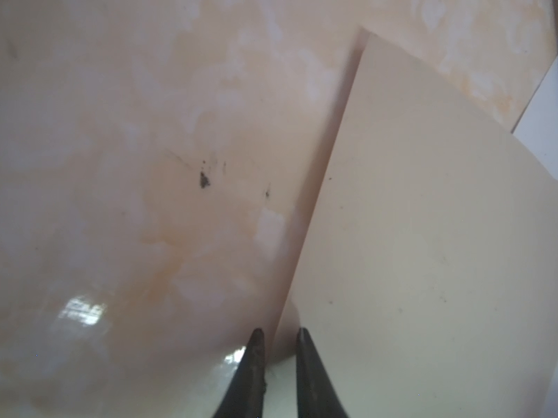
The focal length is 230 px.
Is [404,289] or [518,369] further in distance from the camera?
[518,369]

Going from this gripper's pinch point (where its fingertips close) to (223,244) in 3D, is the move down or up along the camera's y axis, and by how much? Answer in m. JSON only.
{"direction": "up", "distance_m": 0.038}

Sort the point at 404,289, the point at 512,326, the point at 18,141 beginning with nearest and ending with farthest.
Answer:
the point at 18,141
the point at 404,289
the point at 512,326

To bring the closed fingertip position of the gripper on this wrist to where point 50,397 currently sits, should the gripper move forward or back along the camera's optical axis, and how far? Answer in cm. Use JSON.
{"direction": "back", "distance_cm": 1.9}

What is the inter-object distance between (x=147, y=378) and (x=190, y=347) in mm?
17

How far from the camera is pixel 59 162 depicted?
0.07 m

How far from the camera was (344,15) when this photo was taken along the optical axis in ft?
0.31

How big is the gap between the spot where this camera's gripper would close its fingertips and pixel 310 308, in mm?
19

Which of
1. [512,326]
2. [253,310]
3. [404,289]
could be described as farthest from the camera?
[512,326]

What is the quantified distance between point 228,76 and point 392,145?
3.01 inches

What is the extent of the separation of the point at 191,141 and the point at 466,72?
0.14 m

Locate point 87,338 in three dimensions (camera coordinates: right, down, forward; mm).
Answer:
(-63, 39, 77)

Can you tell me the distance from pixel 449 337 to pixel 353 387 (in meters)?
0.07

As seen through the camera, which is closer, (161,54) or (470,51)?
(161,54)

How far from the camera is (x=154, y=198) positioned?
3.12 inches

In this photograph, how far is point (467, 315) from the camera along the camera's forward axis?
137 millimetres

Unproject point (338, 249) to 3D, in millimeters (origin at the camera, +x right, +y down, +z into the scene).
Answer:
(26, 17, 104)

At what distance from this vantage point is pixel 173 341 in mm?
86

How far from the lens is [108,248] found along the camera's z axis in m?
0.08

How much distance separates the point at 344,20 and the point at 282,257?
93 millimetres

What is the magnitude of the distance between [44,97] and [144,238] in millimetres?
46

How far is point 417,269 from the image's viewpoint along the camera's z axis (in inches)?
4.74

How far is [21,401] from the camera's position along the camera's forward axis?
73mm

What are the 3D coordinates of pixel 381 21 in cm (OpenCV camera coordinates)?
(4.4, -7.5, 10.1)

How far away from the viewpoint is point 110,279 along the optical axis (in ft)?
0.25

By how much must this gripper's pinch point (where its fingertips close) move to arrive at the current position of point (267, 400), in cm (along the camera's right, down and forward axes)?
(-0.4, 2.5, 0.5)
